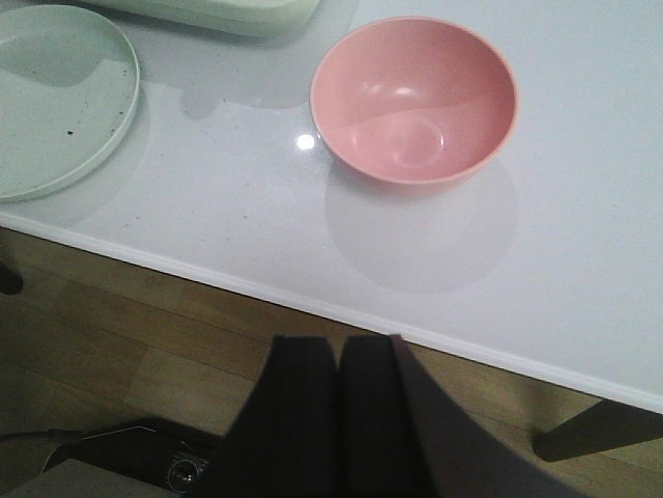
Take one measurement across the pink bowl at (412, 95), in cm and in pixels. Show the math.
Real span ≈ 13.3 cm
Edge pixels: (310, 100), (516, 100)
Span in pixels = 516 − 310 = 206 px
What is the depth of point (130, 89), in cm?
40.8
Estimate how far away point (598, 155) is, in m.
0.374
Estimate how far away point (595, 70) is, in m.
0.405
